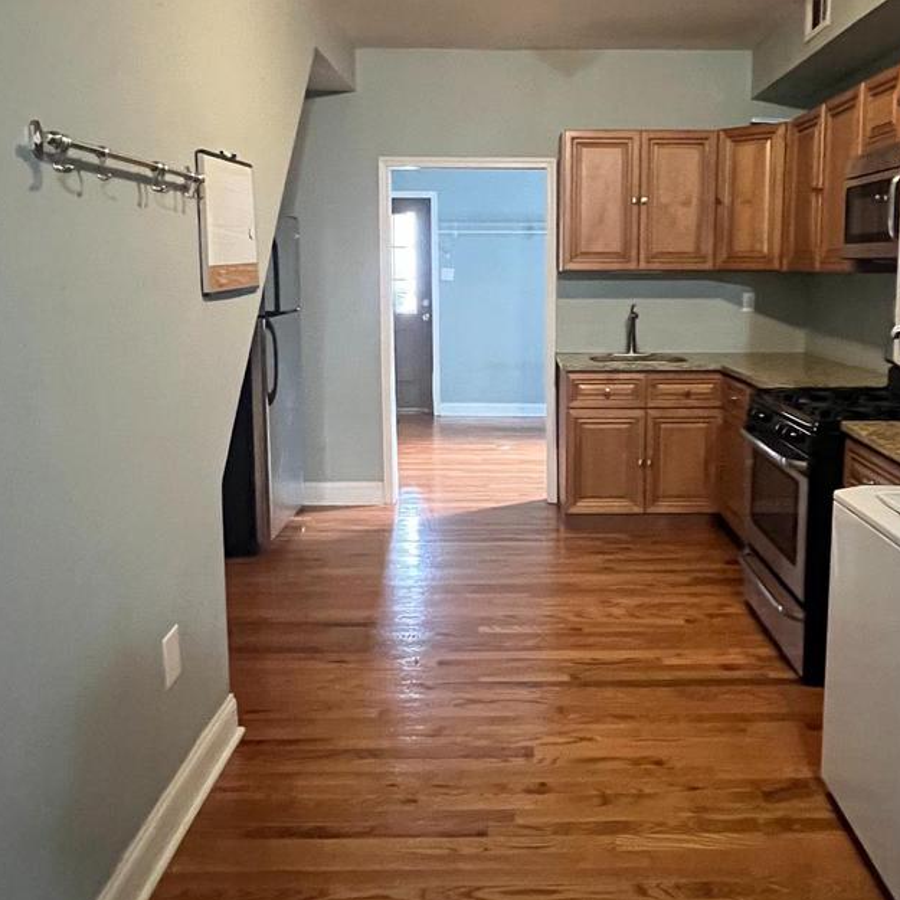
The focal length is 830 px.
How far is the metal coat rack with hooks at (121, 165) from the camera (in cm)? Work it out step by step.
Opposite edges: (25, 139), (199, 194)
Actual size ~ 36.4 cm
Apparent size = sqrt((199 - 25)**2 + (194 - 139)**2) = 182 px
Depth = focal length * actual size / apparent size = 830 * 36.4 / 182 = 166.0 cm
